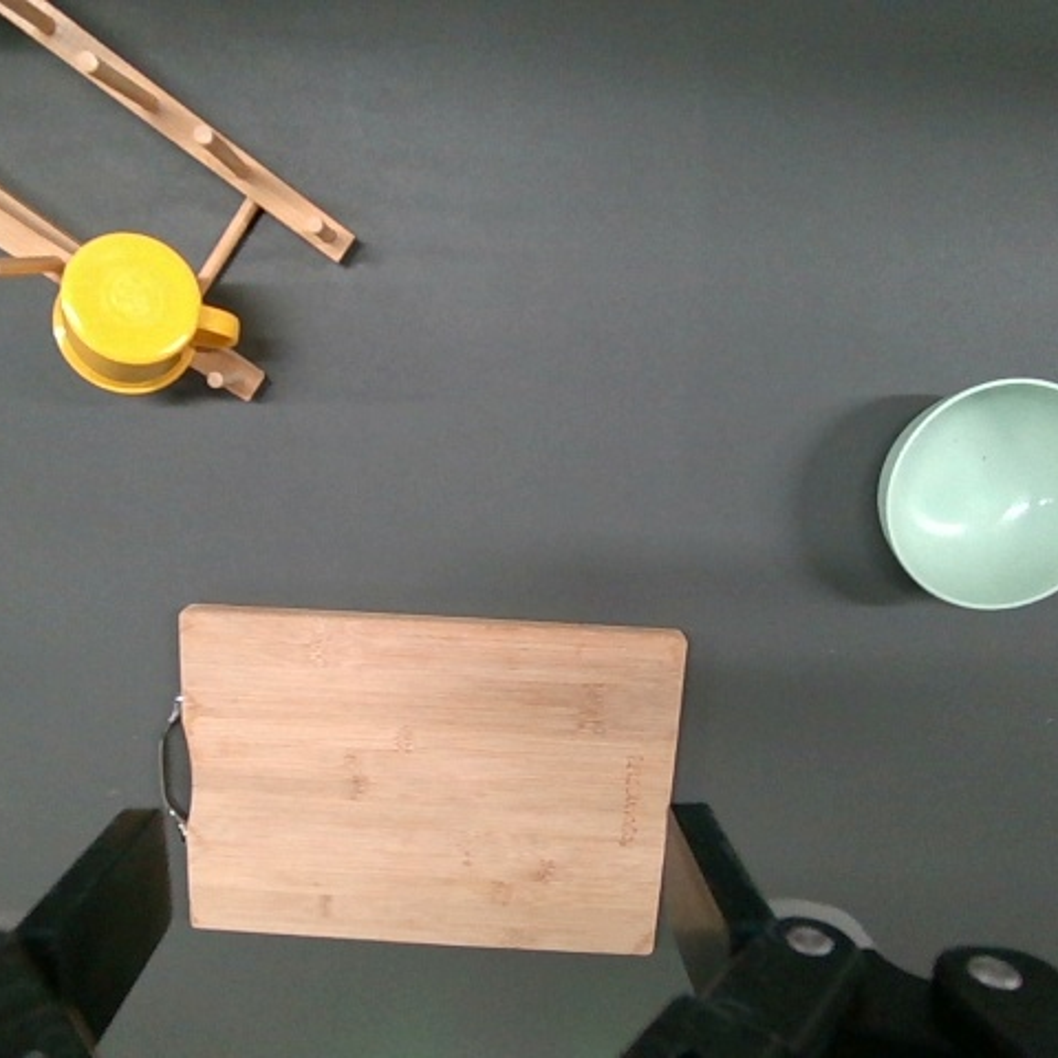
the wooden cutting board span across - 32 cm.
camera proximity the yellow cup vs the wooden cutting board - The yellow cup.
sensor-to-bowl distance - 53 cm.
